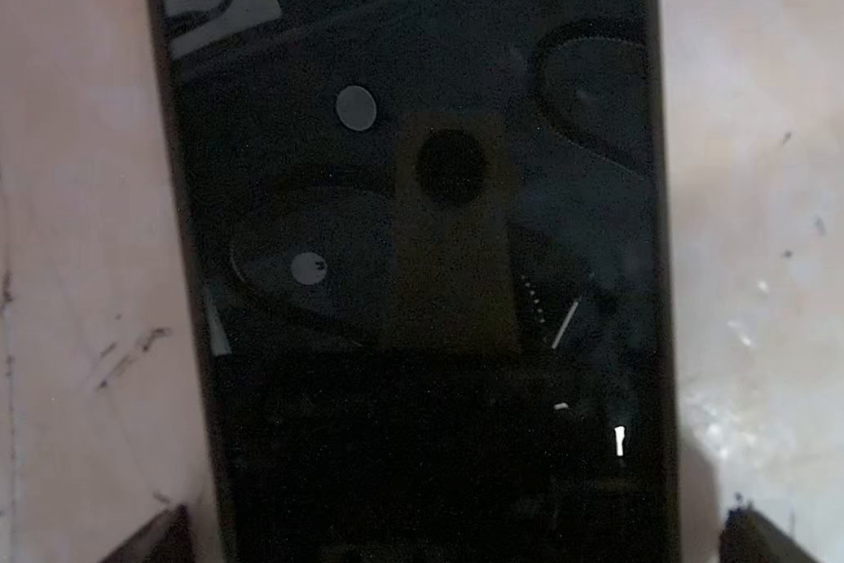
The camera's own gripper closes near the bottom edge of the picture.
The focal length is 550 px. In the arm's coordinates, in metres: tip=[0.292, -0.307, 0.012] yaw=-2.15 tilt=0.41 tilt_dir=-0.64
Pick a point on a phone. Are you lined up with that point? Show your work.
Phone: at (416, 255)
Going straight down, the gripper lands at: (450, 546)
Gap right in the picture ≈ -0.006 m
Gap up in the picture ≈ 0.047 m
Picture right, in the arm's axes = (cos(yaw), sin(yaw)) = (cos(-2.15), sin(-2.15)) = (-0.547, -0.837)
Picture up, in the arm's axes = (-sin(yaw), cos(yaw)) = (0.837, -0.547)
Move = gap right · picture right + gap up · picture up = -0.006 · (-0.547, -0.837) + 0.047 · (0.837, -0.547) = (0.043, -0.021) m
Target = tip + move = (0.292, -0.307) + (0.043, -0.021) = (0.335, -0.328) m
Distance to move = √(0.043² + (-0.021)²) = 0.048 m
Lined up (within 0.02 m)? 0.048 ≥ 0.02, so no
